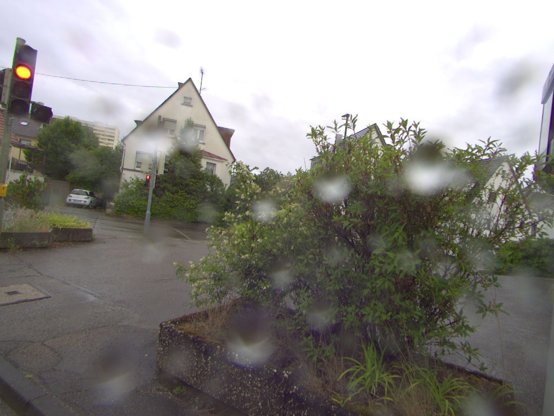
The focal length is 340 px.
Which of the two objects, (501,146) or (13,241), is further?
(13,241)

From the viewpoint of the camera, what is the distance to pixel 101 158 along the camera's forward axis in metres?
30.6

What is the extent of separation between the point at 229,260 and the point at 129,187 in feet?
68.7

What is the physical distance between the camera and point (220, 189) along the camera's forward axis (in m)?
28.5

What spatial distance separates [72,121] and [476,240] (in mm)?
45609

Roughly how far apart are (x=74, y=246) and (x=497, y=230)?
28.3 ft

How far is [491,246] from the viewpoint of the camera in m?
2.35

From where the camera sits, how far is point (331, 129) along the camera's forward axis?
8.46 ft

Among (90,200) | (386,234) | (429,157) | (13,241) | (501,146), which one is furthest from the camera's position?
(90,200)

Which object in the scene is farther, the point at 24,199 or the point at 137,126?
the point at 137,126

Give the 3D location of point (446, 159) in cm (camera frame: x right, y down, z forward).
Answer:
(110, -30, 218)

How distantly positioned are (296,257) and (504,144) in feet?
6.19

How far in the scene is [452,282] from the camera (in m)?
2.29

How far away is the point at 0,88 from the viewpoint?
18.9 feet

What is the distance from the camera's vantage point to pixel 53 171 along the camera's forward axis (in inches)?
1496

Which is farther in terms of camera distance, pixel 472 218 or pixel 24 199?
pixel 24 199

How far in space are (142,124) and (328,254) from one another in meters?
27.5

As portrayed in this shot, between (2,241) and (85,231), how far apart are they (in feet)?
7.29

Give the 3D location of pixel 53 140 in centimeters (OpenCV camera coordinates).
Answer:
(-2349, -683, 3756)

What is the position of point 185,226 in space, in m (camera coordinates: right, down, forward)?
(-6.32, 1.26, 24.05)

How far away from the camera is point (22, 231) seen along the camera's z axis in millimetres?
7192

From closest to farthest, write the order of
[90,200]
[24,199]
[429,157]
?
[429,157] < [24,199] < [90,200]

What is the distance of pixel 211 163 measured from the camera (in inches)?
1104
